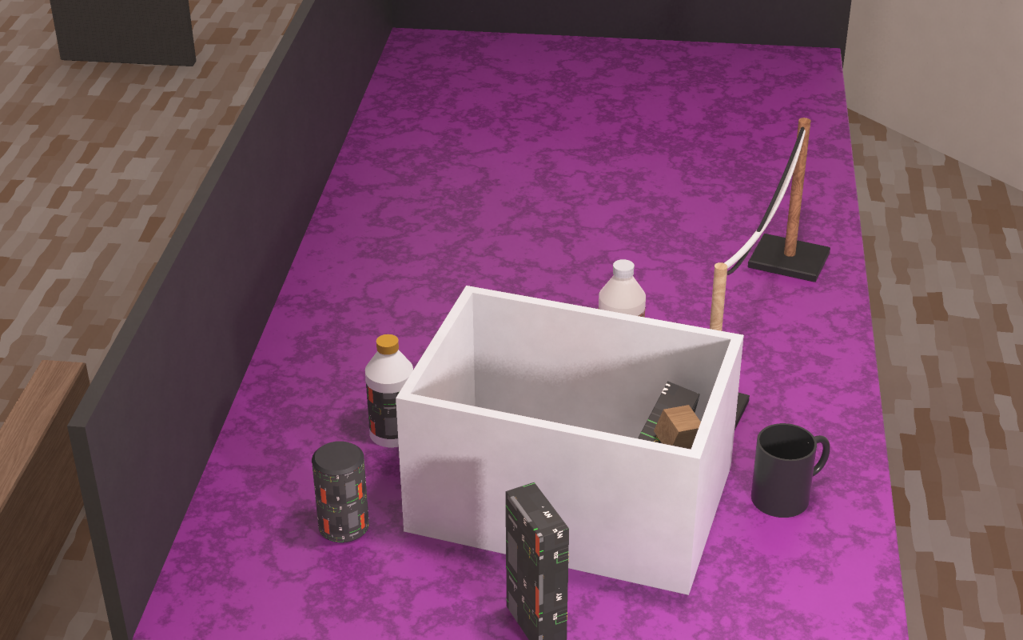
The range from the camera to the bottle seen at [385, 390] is 215 cm.
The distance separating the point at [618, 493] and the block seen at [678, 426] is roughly 12 cm.
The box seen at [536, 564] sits 182 cm from the camera.
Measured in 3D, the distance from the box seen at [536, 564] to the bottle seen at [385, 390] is 43 cm.
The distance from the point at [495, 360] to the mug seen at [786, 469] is 42 cm.
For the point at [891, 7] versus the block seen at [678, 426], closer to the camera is the block seen at [678, 426].
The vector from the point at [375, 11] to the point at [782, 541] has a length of 155 cm.
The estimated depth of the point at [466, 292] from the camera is 213 cm.
